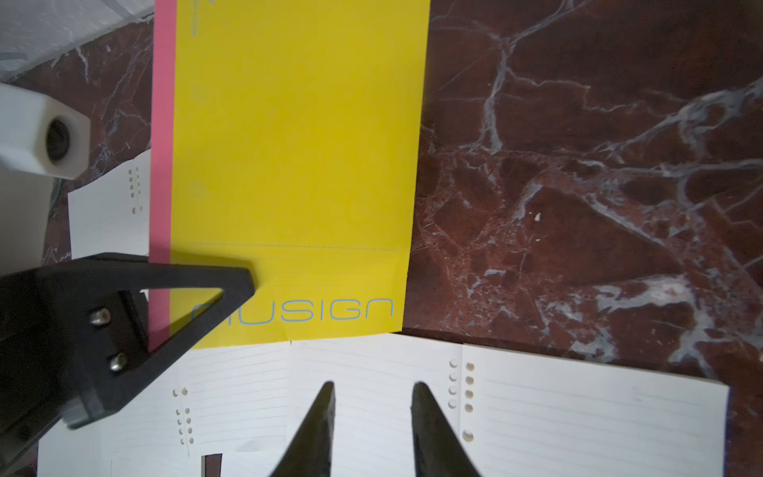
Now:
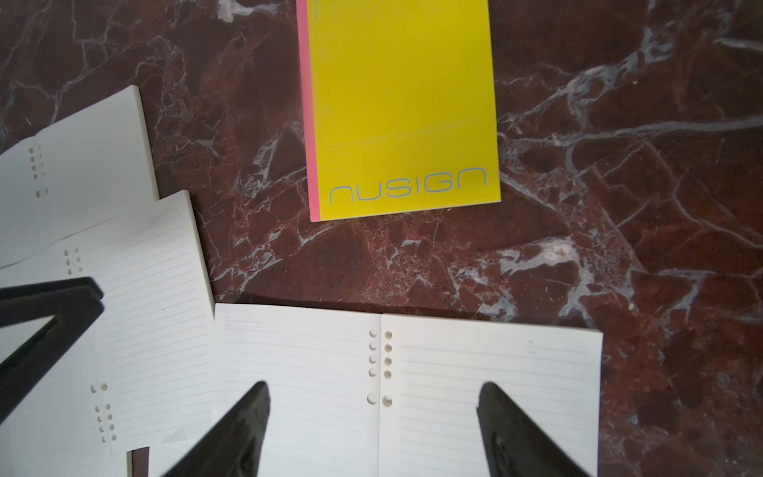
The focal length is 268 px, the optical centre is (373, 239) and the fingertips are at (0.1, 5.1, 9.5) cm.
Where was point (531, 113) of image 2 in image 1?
[634, 142]
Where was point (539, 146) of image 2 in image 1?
[644, 176]
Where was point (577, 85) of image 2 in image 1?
[692, 112]
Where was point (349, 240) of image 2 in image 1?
[427, 266]
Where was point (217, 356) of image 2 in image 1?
[292, 373]
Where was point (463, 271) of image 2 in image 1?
[553, 305]
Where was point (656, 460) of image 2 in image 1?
out of view
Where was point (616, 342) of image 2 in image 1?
[743, 397]
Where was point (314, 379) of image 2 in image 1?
[389, 404]
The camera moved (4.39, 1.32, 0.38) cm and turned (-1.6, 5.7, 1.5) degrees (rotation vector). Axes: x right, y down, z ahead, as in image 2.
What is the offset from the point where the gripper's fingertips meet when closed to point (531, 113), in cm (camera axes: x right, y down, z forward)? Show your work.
Match in image 1: (634, 142)
Lens distortion: small
Corrected for the turn = (634, 142) rotated by (1.6, -5.7, -1.5) degrees = (586, 136)
Disparity in x = 586 - 531 = 55 px
Pixels from centre = 586 - 373 = 213 px
Depth = (focal length · move right - pixels from centre · move ahead) / disparity = (268 · 4.39 - 213 · 0.38) / 55 = (1176.52 - 80.94) / 55 = 1095.58 / 55 = 19.9 cm
Right of the camera ≈ 11.7 cm
Down from the camera ≈ -8.8 cm
From the fingertips = (right, down, depth) - fingertips = (11.7, -8.8, 19.9) - (0.1, 5.1, 9.5) = (11.6, -13.9, 10.4) cm
Would closing now pinch that exact spot? no
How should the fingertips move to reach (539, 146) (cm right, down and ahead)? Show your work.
Match in image 1: (644, 176)
Lens distortion: small
Corrected for the turn = (644, 176) rotated by (1.6, -5.7, -1.5) degrees = (595, 168)
Disparity in x = 595 - 539 = 56 px
Pixels from centre = 595 - 373 = 222 px
Depth = (focal length · move right - pixels from centre · move ahead) / disparity = (268 · 4.39 - 222 · 0.38) / 56 = (1176.52 - 84.36) / 56 = 1092.16 / 56 = 19.5 cm
Right of the camera ≈ 12.1 cm
Down from the camera ≈ -6.4 cm
From the fingertips = (right, down, depth) - fingertips = (12.1, -6.4, 19.5) - (0.1, 5.1, 9.5) = (12.0, -11.5, 10.0) cm
Would closing now pinch that exact spot? no
